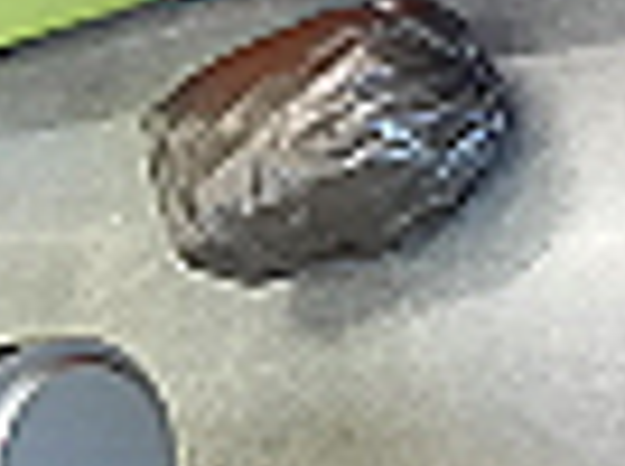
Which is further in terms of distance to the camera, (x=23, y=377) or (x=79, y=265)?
(x=79, y=265)

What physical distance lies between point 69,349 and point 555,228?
1.815 ft

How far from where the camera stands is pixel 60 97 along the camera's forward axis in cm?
146.7

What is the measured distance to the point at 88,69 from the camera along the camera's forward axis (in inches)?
56.68

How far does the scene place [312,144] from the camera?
768 mm

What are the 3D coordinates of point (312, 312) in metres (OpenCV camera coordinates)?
(0.001, 0.094, 0.990)

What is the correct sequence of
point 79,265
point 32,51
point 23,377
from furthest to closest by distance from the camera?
1. point 32,51
2. point 79,265
3. point 23,377

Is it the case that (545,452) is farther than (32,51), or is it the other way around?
(32,51)

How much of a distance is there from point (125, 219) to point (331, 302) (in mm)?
421

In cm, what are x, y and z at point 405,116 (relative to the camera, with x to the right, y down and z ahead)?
(8.5, -10.5, 75.6)

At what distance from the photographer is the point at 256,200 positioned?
81.4 cm

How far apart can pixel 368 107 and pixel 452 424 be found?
1.084ft

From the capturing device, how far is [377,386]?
0.91m

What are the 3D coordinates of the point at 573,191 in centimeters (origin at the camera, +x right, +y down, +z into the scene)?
(26.2, -4.2, 82.9)

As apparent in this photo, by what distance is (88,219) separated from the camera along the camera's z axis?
131.6 centimetres

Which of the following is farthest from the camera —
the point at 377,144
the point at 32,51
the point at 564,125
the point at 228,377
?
the point at 32,51

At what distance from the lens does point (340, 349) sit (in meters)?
0.95

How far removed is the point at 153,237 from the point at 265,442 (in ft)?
1.22

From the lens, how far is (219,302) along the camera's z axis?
1091 mm

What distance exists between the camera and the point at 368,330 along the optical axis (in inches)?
36.72

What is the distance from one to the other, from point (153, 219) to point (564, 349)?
0.65 meters

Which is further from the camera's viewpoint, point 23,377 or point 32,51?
point 32,51

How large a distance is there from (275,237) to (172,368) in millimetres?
348
